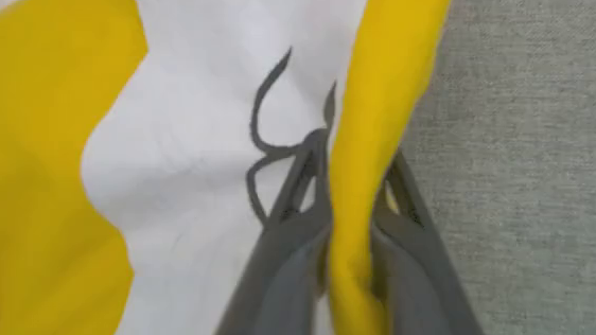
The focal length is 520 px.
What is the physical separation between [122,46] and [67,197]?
0.042m

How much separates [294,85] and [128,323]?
7.4 cm

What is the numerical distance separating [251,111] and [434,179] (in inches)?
2.10

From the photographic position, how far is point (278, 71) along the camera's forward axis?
4.88 inches

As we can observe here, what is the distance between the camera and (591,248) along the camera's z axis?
0.414 feet

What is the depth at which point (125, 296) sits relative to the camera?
144mm

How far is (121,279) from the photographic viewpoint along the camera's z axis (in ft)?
0.475

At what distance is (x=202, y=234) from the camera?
0.438 ft

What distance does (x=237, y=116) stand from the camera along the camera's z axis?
0.128 m

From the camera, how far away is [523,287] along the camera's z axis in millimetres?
130

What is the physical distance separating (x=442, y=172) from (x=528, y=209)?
0.077 ft

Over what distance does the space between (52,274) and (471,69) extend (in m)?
0.128

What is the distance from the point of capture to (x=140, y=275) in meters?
0.142

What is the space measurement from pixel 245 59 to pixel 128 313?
0.071m

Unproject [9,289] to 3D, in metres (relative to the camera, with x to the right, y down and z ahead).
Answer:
(-0.078, 0.033, 0.152)

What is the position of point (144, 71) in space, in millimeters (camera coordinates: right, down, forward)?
(-40, -25, 140)

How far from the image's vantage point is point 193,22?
0.134 meters

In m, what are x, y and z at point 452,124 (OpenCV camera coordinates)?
(0.043, -0.012, 0.144)
